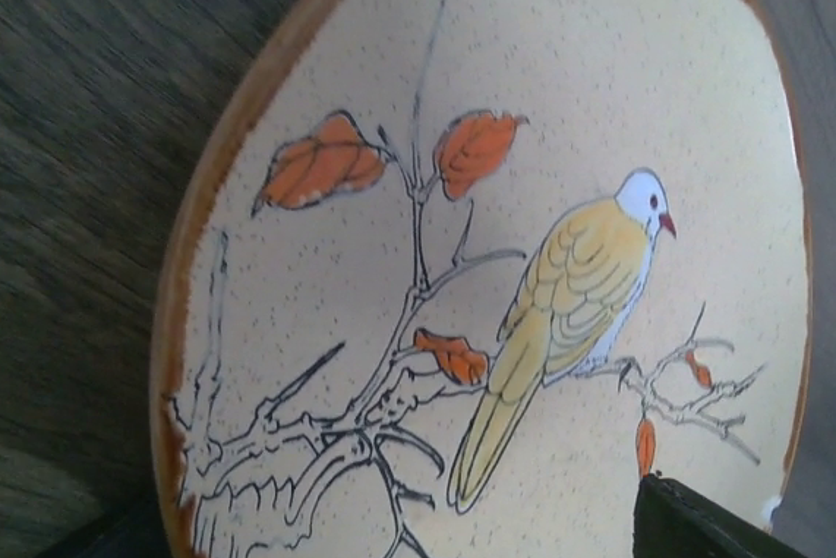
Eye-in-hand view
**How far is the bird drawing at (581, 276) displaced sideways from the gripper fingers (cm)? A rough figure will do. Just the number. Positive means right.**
4

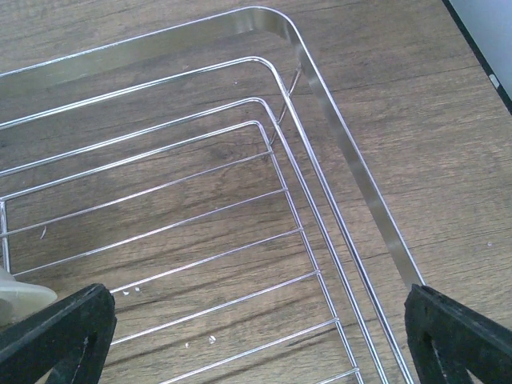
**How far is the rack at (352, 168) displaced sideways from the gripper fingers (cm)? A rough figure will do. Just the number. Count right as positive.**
4

